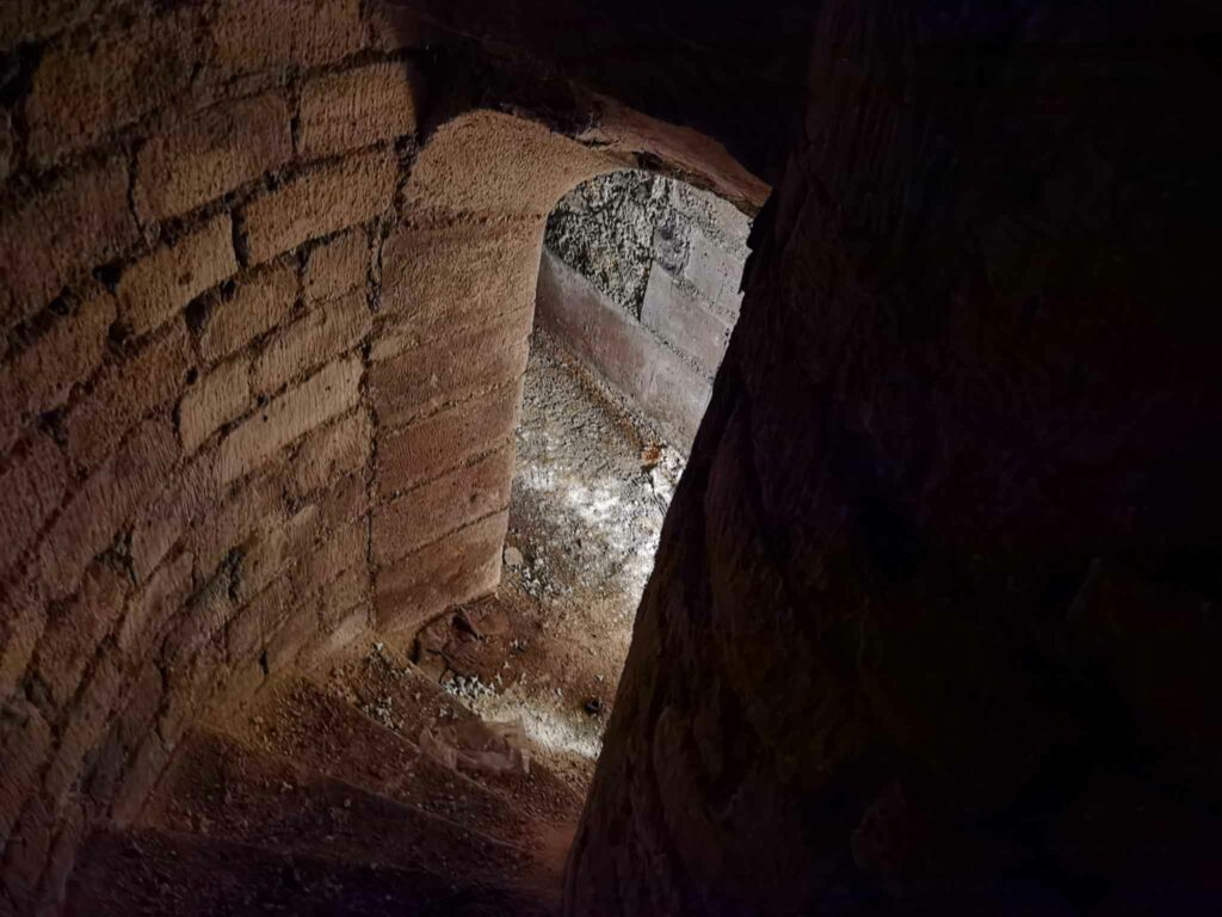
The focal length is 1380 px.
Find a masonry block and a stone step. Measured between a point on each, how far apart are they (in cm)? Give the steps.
Masonry block: at (105, 504), depth ≈ 225.9 cm
Stone step: at (316, 814), depth ≈ 260.5 cm
Difference in the image plane ≈ 65.6 cm
Depth difference = 260.5 - 225.9 = 34.6 cm
Straight-line distance = √(difference in the image plane² + depth difference²) = √(65.6² + 34.6²) = 74.2 cm
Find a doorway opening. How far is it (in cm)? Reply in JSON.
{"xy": [598, 455], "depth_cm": 417.7}
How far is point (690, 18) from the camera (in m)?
2.075
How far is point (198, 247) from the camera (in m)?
2.250
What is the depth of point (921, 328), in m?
1.652
